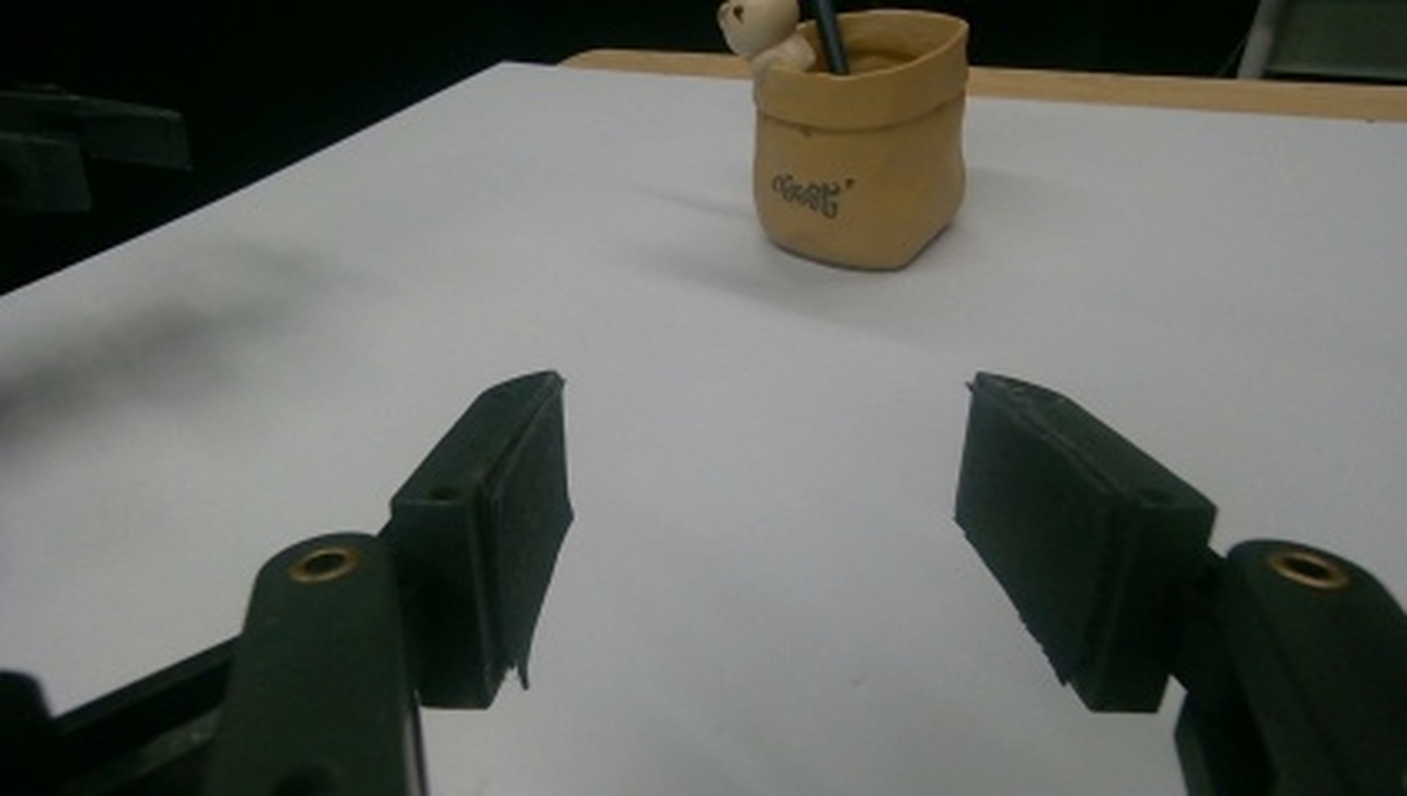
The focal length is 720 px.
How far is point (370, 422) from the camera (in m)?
0.27
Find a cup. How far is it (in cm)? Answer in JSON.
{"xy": [857, 157], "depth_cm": 25.2}
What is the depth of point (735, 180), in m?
0.37
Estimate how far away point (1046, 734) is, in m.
0.15
